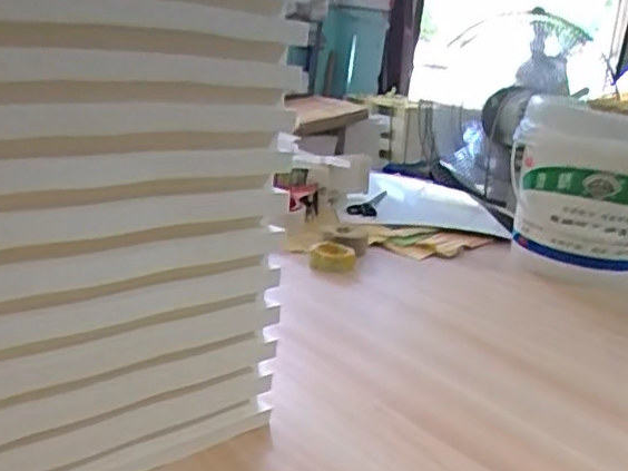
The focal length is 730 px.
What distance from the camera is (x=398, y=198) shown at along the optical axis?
56.97 inches

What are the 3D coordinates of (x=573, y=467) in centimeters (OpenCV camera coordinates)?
(22.7, 20.2, 62.3)

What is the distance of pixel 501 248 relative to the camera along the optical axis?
1.175 metres

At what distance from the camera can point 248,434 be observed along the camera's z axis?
24.25 inches

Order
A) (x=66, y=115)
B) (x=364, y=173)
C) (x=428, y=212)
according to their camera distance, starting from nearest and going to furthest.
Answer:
(x=66, y=115) < (x=364, y=173) < (x=428, y=212)

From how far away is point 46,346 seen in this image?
0.477 metres

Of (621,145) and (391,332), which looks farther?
(621,145)

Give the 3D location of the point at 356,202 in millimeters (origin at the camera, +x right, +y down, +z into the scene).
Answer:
(75, -58, 1276)

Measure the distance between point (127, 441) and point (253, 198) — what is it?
206 mm

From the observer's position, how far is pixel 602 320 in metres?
0.952

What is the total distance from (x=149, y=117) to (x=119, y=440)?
0.236 meters

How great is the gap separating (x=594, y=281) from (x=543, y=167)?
0.183 meters

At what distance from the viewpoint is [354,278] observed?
39.34 inches

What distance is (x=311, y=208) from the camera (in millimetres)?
1188

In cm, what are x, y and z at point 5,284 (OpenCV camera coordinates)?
(-18.7, 3.0, 44.5)

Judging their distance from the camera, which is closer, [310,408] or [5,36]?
[5,36]

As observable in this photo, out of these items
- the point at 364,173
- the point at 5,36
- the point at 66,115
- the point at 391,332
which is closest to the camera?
the point at 5,36

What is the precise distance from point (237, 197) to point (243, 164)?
0.026 meters

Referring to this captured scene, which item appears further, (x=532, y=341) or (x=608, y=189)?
(x=608, y=189)

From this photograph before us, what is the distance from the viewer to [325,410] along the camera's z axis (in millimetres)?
681

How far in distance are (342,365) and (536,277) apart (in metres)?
0.442

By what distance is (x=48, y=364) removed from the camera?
1.583ft

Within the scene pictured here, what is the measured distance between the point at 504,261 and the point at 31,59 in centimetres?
86.8
